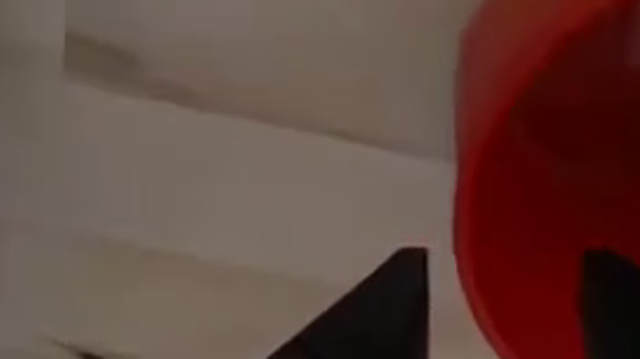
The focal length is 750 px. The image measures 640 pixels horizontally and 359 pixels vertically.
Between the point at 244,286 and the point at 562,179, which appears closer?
the point at 562,179

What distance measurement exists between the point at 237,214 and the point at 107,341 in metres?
0.062

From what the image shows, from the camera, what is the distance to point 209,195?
0.226 meters

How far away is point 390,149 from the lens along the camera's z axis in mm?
212

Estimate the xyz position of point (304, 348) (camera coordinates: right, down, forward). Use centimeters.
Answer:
(-0.1, 1.6, 7.5)

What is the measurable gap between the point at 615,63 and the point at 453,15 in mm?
45

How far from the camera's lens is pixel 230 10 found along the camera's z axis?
204 millimetres

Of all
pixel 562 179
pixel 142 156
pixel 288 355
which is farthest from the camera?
pixel 142 156

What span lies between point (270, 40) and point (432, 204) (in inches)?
2.55

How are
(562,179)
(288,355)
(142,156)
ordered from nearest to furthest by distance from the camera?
(288,355), (562,179), (142,156)

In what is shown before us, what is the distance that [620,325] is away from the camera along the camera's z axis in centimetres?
8.4

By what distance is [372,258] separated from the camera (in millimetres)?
226

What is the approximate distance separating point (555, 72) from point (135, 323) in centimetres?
14.8

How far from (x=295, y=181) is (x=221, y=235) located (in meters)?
0.029

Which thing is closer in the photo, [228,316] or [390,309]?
[390,309]

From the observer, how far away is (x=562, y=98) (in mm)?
195

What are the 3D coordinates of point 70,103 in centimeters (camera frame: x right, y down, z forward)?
(-6.8, -2.2, 22.2)

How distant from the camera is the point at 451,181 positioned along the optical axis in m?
0.213

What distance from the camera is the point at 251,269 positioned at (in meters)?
0.233

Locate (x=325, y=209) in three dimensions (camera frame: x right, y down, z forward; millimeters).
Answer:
(3, 9, 222)

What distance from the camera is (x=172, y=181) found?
0.226 meters

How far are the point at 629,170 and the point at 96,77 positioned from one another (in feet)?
0.490
